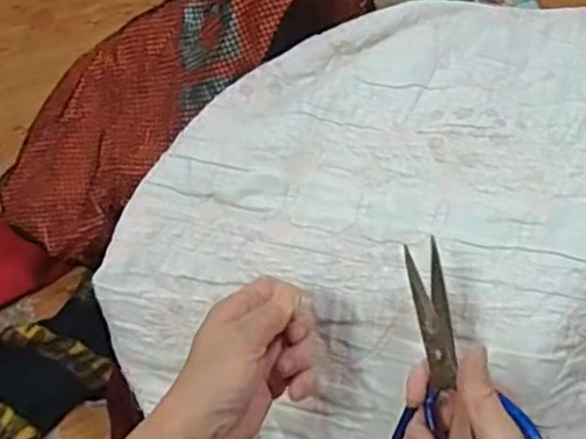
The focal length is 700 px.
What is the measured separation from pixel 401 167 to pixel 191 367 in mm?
228

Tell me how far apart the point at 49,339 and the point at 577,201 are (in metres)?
0.552

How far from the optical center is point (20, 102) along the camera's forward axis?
3.395 ft

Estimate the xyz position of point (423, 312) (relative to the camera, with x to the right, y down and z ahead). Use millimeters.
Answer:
(88, 62, 475)

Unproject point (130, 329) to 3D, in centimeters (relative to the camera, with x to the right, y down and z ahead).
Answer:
(-13.2, 8.8, 59.8)

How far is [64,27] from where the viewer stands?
113.2 cm

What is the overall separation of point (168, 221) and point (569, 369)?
0.336 m

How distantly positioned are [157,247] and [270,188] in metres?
0.107

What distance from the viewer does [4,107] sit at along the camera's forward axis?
102.6 centimetres

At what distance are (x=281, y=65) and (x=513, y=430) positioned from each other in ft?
1.269

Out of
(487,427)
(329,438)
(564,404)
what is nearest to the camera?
(487,427)

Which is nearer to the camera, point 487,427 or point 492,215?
point 487,427

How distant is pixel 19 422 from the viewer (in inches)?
29.46

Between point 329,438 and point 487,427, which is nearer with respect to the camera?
point 487,427

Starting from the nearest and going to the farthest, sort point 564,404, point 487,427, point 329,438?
point 487,427 < point 564,404 < point 329,438

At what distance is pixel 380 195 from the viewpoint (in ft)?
1.835

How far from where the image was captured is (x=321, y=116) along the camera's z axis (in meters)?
0.598

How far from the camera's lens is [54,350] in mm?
770

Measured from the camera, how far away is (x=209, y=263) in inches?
23.57

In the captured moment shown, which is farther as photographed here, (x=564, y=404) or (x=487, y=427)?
(x=564, y=404)

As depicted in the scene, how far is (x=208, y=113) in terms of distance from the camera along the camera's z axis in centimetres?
63.8

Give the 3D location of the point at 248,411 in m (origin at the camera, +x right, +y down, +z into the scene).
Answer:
(-0.027, 0.119, 0.458)

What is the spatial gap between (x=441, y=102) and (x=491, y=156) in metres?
0.068
